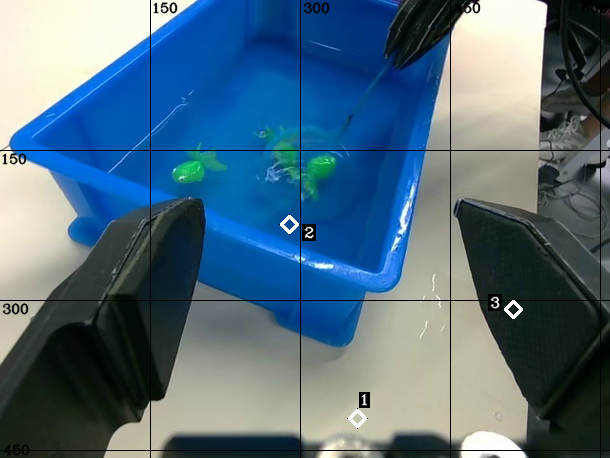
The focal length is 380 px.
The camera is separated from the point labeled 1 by 195 mm.
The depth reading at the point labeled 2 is 245 mm.
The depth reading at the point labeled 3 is 74 mm.
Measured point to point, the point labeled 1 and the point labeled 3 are 147 mm apart.
